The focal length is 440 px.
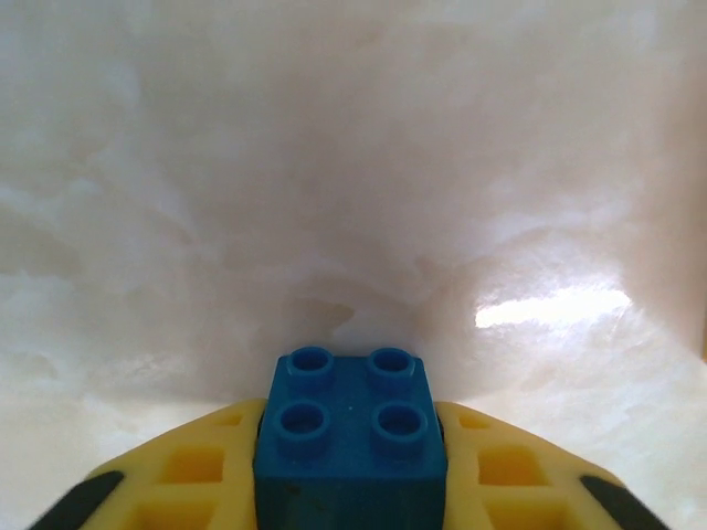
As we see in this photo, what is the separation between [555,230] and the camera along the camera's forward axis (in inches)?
3.33

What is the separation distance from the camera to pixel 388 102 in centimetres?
7.5

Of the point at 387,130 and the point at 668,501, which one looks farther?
the point at 668,501

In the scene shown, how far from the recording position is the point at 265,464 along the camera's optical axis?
67 mm

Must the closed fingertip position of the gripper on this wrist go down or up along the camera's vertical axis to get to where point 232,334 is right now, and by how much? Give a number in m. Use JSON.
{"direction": "up", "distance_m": 0.020}

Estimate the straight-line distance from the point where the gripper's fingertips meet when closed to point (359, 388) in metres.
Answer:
0.013

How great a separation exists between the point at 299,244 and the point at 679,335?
0.085 m

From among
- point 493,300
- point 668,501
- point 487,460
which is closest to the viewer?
point 487,460

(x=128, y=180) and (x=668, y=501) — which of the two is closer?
(x=128, y=180)

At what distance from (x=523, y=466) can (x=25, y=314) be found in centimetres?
10.2

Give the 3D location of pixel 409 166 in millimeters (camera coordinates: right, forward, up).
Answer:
(12, 80, 19)

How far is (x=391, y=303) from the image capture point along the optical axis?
9.1cm

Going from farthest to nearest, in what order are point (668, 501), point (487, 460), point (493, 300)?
point (668, 501) > point (493, 300) > point (487, 460)

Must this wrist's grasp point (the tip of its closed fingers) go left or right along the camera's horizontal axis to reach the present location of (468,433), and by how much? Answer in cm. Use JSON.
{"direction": "right", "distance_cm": 2.1}

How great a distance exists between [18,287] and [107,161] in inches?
1.42

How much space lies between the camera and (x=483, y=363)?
0.319 feet

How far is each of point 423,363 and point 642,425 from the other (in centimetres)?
5.8

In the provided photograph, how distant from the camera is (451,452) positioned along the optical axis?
7.0 cm

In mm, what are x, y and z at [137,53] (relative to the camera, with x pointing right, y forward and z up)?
(-35, 73, 36)

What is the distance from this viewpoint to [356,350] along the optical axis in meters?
0.096

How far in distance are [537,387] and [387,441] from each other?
48mm

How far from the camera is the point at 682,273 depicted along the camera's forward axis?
8.8 cm

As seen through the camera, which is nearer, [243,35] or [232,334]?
[243,35]

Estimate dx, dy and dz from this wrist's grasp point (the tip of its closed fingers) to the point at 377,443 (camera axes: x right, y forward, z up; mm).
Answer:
(4, -22, 5)

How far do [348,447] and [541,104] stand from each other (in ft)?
0.223

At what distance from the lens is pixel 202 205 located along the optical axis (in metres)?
0.083

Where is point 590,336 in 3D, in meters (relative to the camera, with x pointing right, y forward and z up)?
(0.053, 0.094, -0.015)
